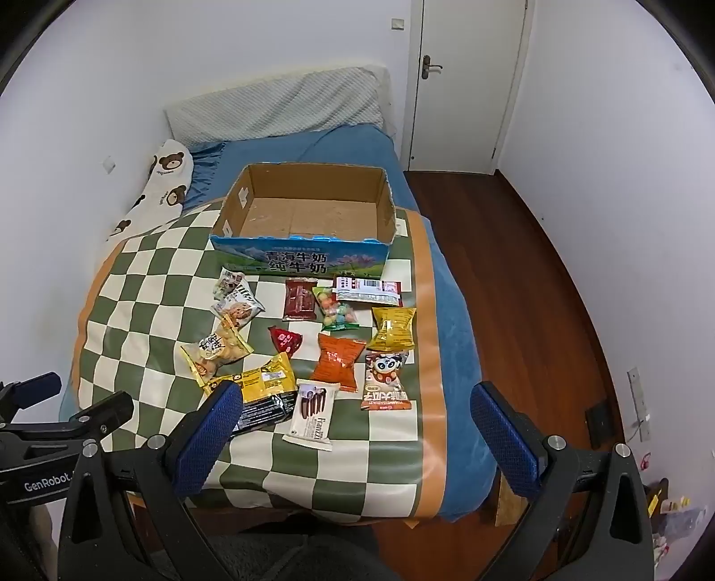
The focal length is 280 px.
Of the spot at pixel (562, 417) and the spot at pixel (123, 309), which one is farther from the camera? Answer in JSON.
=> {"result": "spot at pixel (562, 417)"}
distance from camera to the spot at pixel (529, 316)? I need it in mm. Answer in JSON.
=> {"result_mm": 1464}
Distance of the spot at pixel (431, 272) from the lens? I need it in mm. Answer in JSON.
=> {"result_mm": 583}
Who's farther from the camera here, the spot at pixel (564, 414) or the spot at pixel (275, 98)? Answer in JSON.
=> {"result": "spot at pixel (275, 98)"}
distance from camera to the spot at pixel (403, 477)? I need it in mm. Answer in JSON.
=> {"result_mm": 378}
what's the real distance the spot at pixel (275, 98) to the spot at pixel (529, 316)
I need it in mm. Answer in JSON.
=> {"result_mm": 2195}
